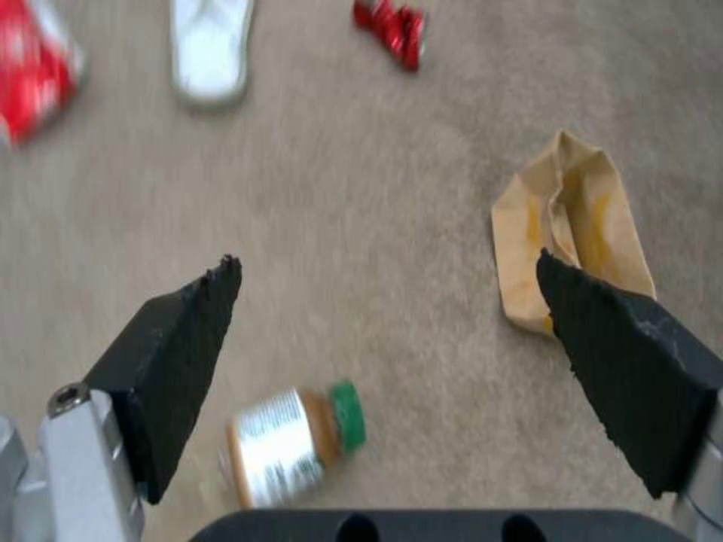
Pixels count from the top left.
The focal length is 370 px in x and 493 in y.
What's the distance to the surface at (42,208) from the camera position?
Roughly 35.2 centimeters.

